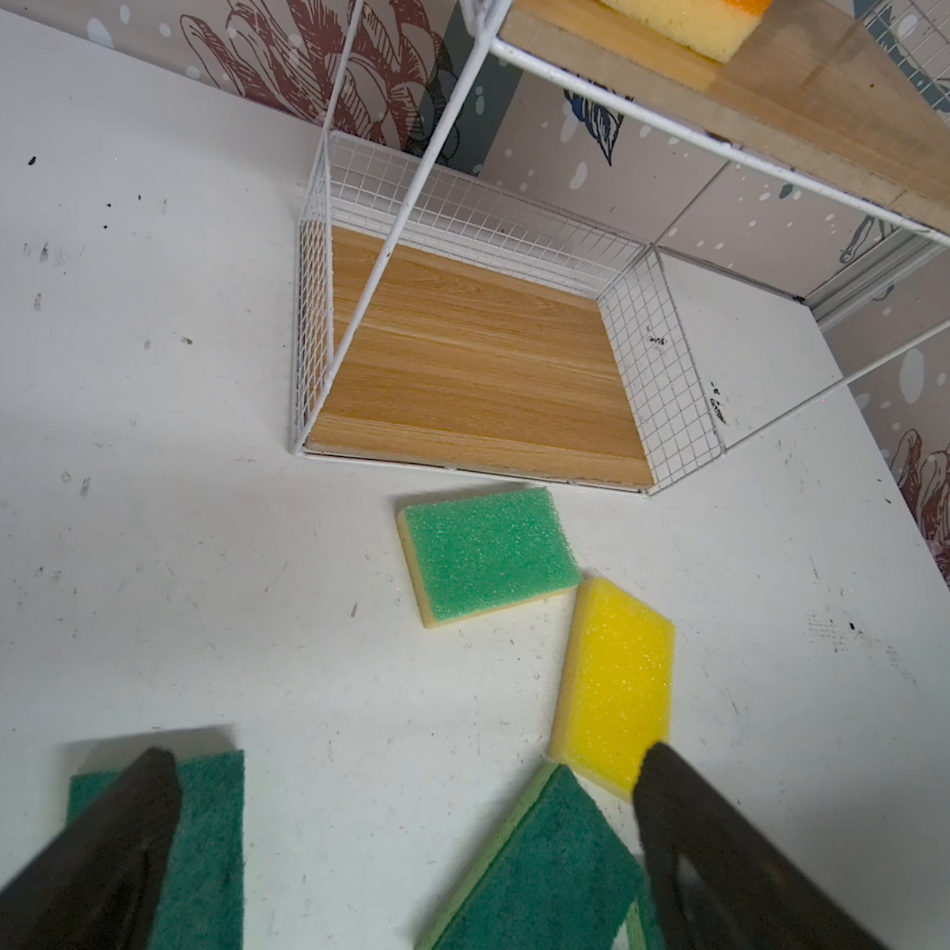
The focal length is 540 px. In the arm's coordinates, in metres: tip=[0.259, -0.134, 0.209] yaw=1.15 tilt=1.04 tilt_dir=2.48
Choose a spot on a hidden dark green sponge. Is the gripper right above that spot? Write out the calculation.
Hidden dark green sponge: pixel (198, 921)
Going straight down, the gripper lands at: (241, 789)
Error right in the image ≈ -0.010 m
Error up in the image ≈ -0.043 m
Image right, in the arm's axes = (cos(yaw), sin(yaw)) = (cos(1.15), sin(1.15)) = (0.408, 0.913)
Image up, in the arm's axes = (-sin(yaw), cos(yaw)) = (-0.913, 0.408)
Move = error right × image right + error up × image up = -0.010 × (0.408, 0.913) + (-0.043) × (-0.913, 0.408) = (0.035, -0.027) m
New position = tip + move = (0.259, -0.134) + (0.035, -0.027) = (0.294, -0.161) m
Length of the move = √(0.035² + (-0.027)²) = 0.044 m
Lined up (within 0.02 m)? 0.044 ≥ 0.02, so no
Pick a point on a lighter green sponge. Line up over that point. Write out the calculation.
Lighter green sponge: pixel (488, 552)
Going straight down, the gripper lands at: (241, 789)
Error right in the image ≈ 0.137 m
Error up in the image ≈ 0.124 m
Image right, in the arm's axes = (cos(yaw), sin(yaw)) = (cos(1.15), sin(1.15)) = (0.408, 0.913)
Image up, in the arm's axes = (-sin(yaw), cos(yaw)) = (-0.913, 0.408)
Move = error right × image right + error up × image up = 0.137 × (0.408, 0.913) + 0.124 × (-0.913, 0.408) = (-0.057, 0.176) m
New position = tip + move = (0.259, -0.134) + (-0.057, 0.176) = (0.202, 0.042) m
Length of the move = √((-0.057)² + 0.176²) = 0.185 m
Lined up already (within 0.02 m)? 0.185 ≥ 0.02, so no
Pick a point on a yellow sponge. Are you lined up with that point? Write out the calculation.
Yellow sponge: pixel (615, 684)
Going straight down, the gripper lands at: (241, 789)
Error right in the image ≈ 0.223 m
Error up in the image ≈ 0.053 m
Image right, in the arm's axes = (cos(yaw), sin(yaw)) = (cos(1.15), sin(1.15)) = (0.408, 0.913)
Image up, in the arm's axes = (-sin(yaw), cos(yaw)) = (-0.913, 0.408)
Move = error right × image right + error up × image up = 0.223 × (0.408, 0.913) + 0.053 × (-0.913, 0.408) = (0.043, 0.225) m
New position = tip + move = (0.259, -0.134) + (0.043, 0.225) = (0.302, 0.091) m
Length of the move = √(0.043² + 0.225²) = 0.229 m
Lined up (within 0.02 m)? 0.229 ≥ 0.02, so no
